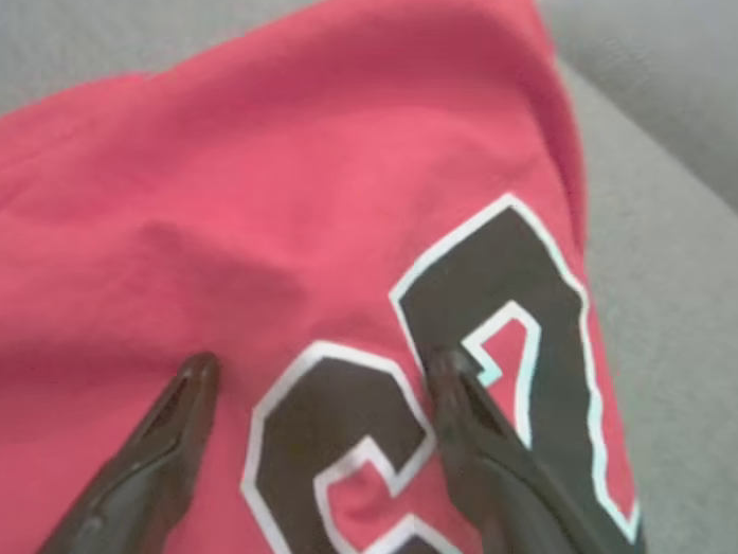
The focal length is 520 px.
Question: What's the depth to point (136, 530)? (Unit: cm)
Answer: 6.5 cm

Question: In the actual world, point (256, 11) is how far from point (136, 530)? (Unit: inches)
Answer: 7.5 in

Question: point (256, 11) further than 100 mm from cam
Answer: yes

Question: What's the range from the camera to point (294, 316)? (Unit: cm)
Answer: 9.5 cm

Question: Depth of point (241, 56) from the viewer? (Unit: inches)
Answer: 4.5 in

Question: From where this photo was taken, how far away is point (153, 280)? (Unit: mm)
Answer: 100 mm

